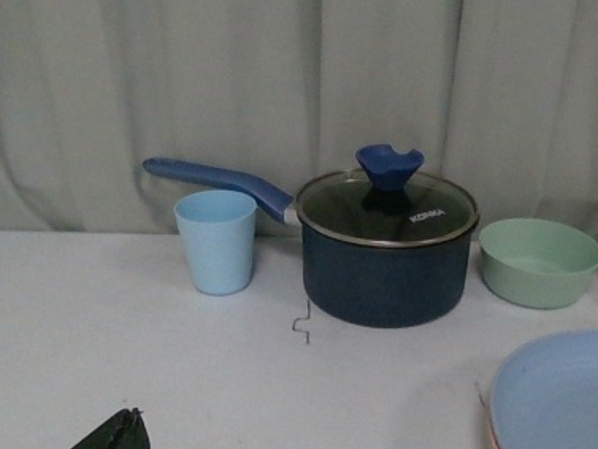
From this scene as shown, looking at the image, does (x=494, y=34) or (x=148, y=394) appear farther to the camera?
(x=494, y=34)

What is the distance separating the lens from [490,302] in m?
0.608

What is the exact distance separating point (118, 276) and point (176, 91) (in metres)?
0.194

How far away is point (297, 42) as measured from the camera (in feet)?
1.985

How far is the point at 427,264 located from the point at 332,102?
0.623ft

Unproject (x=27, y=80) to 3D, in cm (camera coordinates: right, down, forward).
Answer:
(-26.3, -13.9, 64.4)

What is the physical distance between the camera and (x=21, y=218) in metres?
0.733

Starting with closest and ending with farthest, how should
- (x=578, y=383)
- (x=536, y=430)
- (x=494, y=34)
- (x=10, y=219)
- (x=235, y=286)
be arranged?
(x=536, y=430)
(x=578, y=383)
(x=494, y=34)
(x=235, y=286)
(x=10, y=219)

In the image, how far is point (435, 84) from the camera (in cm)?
61.2

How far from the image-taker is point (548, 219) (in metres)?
0.691

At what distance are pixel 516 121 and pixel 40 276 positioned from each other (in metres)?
0.500

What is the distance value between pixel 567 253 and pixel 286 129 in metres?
0.316

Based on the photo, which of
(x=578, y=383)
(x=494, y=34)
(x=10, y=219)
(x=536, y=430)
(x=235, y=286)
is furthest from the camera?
(x=10, y=219)

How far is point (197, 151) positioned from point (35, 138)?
17.1 cm

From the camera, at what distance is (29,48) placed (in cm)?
62.7

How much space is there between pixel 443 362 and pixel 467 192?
177 millimetres

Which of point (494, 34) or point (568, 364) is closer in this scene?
point (568, 364)

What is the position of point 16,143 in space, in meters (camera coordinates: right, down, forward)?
(-0.293, -0.083, 0.683)

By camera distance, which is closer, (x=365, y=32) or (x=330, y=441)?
(x=330, y=441)

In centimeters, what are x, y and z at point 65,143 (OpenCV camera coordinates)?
(-23.6, -8.1, 66.4)

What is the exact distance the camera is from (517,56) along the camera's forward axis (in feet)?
1.929

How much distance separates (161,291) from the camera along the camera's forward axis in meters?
0.627

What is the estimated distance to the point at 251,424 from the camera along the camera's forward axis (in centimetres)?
45.9
